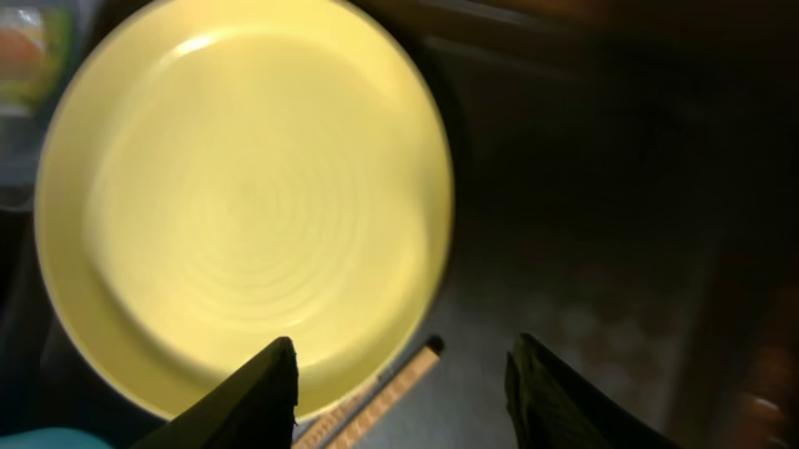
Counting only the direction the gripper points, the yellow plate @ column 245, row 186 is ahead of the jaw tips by 0.095 m.
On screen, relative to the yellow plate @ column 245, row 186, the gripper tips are lower.
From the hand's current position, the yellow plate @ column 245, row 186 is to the left.
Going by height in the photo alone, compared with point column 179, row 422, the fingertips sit higher.
